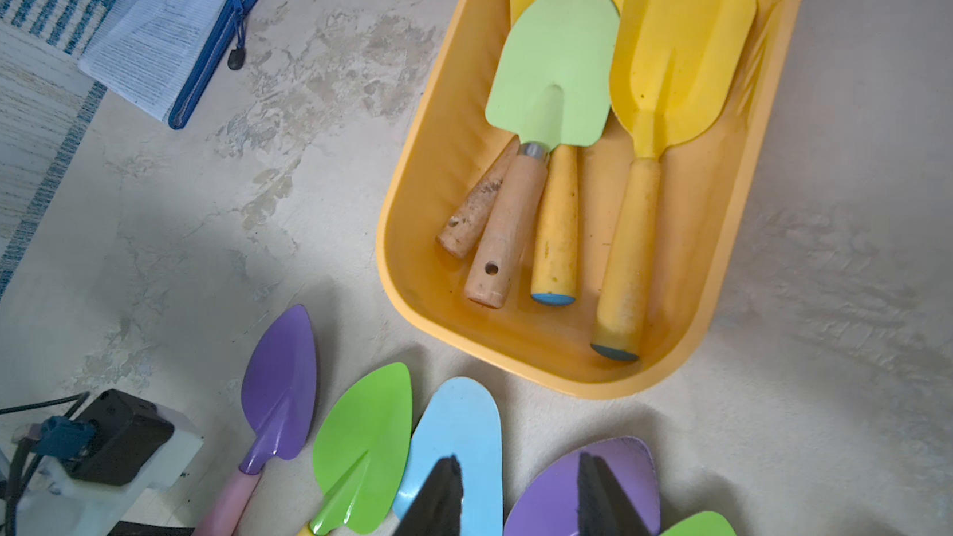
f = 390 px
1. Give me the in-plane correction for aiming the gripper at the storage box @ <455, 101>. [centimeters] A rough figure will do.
left by 4, up by 6
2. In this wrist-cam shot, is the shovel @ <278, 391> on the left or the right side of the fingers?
left
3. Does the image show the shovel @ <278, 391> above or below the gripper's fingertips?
above
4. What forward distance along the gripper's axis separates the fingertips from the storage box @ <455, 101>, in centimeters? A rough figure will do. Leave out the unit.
18
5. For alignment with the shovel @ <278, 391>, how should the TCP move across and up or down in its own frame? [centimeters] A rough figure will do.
left by 17, down by 11
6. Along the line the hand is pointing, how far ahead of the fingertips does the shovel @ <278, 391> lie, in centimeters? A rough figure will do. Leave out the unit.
14
